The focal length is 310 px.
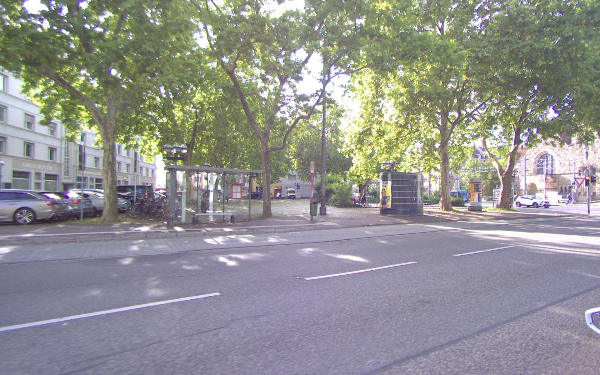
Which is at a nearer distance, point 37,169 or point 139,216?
point 139,216

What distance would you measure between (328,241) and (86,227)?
8.68 m

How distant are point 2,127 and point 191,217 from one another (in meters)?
30.7

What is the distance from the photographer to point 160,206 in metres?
16.5

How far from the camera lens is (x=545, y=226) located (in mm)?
14150

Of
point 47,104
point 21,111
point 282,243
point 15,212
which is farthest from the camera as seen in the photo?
point 21,111

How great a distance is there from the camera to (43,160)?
36.7 metres

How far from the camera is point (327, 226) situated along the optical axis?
1452 centimetres

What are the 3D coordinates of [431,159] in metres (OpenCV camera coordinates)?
(12.89, -2.93, 30.71)

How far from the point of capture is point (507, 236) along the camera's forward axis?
10535 mm

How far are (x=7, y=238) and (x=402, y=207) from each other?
18710 mm

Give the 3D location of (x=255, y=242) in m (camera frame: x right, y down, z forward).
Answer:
(-1.47, 1.61, 9.68)

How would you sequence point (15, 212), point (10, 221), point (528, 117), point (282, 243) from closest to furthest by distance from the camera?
1. point (282, 243)
2. point (15, 212)
3. point (10, 221)
4. point (528, 117)

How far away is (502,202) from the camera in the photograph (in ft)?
95.1

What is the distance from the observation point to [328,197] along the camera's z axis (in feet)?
107

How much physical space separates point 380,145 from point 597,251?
22033mm

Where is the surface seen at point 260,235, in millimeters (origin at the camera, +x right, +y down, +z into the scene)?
(-1555, 1605, 11331)

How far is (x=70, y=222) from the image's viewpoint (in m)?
12.7

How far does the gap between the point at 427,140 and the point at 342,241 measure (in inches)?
897

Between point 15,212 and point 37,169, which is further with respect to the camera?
point 37,169

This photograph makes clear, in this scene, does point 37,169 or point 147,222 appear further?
point 37,169

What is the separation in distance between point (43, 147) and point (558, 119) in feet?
185

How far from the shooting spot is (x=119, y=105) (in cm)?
1872
